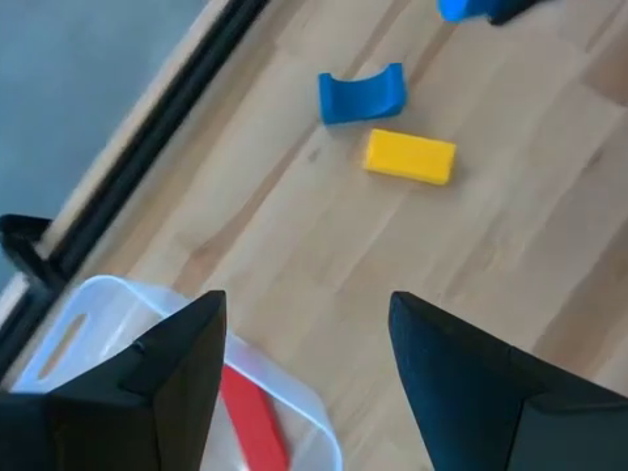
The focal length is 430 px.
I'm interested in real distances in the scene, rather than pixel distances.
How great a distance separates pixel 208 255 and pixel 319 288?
0.305 ft

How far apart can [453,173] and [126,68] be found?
1.290m

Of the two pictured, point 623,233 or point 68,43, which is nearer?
point 623,233

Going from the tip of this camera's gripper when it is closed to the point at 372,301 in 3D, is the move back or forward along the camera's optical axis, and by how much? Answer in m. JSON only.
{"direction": "forward", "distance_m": 0.218}

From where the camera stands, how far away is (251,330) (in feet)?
1.084

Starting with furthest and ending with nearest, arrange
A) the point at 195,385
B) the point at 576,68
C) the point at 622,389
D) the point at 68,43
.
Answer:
1. the point at 68,43
2. the point at 576,68
3. the point at 622,389
4. the point at 195,385

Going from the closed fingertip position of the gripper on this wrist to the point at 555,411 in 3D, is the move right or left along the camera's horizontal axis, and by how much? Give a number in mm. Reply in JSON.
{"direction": "right", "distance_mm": 32}

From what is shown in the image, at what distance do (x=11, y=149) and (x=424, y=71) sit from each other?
1449 millimetres

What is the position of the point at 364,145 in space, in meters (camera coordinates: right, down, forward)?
(0.039, -0.070, 0.339)

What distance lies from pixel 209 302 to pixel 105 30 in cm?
154.2

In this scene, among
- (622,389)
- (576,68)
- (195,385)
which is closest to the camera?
(195,385)

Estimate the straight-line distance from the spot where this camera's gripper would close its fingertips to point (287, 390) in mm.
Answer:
190

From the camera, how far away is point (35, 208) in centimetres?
127.7

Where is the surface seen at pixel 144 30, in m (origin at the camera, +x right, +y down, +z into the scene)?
(-0.542, -0.655, 1.308)

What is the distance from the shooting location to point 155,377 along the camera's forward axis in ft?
0.201

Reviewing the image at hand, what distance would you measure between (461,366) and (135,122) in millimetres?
335

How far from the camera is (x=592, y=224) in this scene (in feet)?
1.064

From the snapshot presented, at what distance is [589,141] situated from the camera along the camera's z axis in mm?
330

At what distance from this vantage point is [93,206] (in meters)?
0.330

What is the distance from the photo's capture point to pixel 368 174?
1.105 ft

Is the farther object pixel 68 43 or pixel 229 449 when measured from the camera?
pixel 68 43

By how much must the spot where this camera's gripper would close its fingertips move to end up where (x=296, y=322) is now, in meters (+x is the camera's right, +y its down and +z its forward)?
(-0.015, 0.048, 0.219)

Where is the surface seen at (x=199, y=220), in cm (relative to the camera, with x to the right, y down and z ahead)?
(-9.4, -1.2, 34.0)

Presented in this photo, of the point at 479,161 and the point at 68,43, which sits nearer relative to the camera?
the point at 479,161

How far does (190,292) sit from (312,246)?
10.5 cm

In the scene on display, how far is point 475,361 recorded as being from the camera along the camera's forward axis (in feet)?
0.243

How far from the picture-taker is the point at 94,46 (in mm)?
1312
